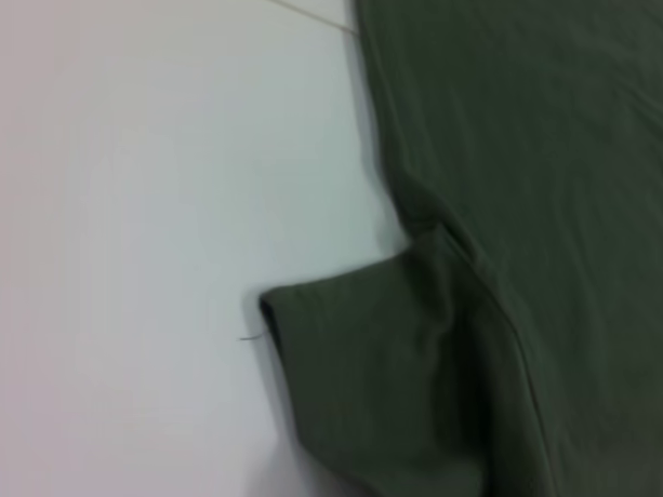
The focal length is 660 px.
Operator: Give the depth of the point at (540, 146) relative to the camera.
Robot: 14.6 inches
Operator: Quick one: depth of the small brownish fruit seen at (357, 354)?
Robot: small brownish fruit not visible
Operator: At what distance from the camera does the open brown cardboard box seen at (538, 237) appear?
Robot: not in view
Operator: The sleeve seen at (386, 377) — depth?
Robot: 9.4 inches
